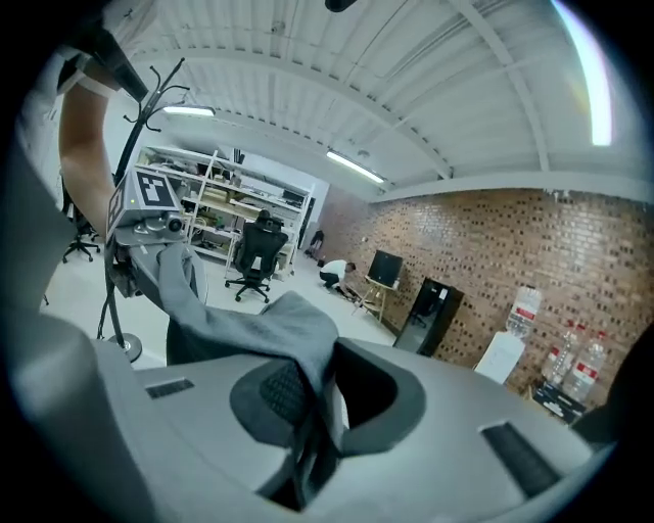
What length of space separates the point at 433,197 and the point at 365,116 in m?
1.656

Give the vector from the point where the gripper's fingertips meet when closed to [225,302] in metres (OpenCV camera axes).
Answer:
(-1.191, 0.469, 1.455)

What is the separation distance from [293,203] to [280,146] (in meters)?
1.356

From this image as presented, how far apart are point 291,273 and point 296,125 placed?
117.07 inches

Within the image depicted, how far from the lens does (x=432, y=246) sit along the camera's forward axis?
81.22 inches

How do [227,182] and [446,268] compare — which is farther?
[227,182]

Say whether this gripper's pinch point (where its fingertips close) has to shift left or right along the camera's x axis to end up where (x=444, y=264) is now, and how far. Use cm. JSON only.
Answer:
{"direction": "right", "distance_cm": 159.0}

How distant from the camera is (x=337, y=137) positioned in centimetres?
232.5

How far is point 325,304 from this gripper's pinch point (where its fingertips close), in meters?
2.600

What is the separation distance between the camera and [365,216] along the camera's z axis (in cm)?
413.9

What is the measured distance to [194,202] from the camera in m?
2.142

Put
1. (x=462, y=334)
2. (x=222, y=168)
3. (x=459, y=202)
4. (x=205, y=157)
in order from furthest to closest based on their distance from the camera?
(x=222, y=168) → (x=205, y=157) → (x=459, y=202) → (x=462, y=334)

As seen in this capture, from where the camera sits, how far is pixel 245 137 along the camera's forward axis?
2584 millimetres

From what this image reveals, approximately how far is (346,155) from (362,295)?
118.83 inches

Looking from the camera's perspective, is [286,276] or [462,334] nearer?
[462,334]

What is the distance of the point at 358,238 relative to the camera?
4.176 metres

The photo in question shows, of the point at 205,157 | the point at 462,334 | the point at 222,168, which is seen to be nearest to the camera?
the point at 462,334

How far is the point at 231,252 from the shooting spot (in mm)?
2188

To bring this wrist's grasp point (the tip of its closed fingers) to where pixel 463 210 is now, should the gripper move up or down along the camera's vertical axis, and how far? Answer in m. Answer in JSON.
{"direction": "up", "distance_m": 0.705}

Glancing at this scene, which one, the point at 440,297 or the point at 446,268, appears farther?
the point at 446,268

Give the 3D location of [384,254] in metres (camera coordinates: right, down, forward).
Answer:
(0.862, -0.048, 2.290)

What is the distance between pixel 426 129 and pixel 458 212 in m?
1.217

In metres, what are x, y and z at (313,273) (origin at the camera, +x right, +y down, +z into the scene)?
(-0.443, 0.441, 4.409)

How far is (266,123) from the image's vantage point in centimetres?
227.9

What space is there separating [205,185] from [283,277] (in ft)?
7.594

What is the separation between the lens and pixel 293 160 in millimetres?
3128

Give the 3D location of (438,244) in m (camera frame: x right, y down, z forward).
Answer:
(1.613, -0.195, 1.976)
